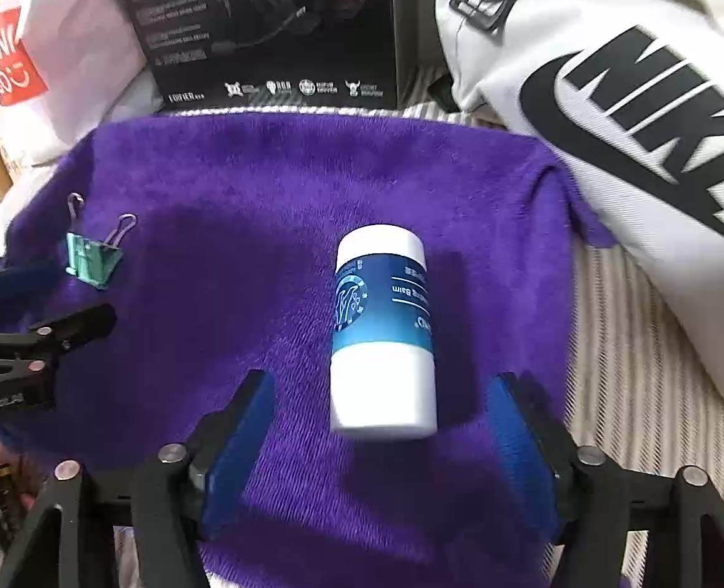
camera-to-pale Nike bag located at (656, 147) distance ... 10.3 centimeters.
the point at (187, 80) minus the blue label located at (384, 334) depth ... 13.2 centimeters.
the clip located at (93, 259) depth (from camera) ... 18.4 centimeters.
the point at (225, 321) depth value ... 17.1 centimeters.
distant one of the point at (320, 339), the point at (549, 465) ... The point at (320, 339).
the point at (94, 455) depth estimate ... 14.2 centimeters.
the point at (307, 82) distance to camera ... 24.0 centimeters.
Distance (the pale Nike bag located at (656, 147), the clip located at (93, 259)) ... 27.9 centimeters.
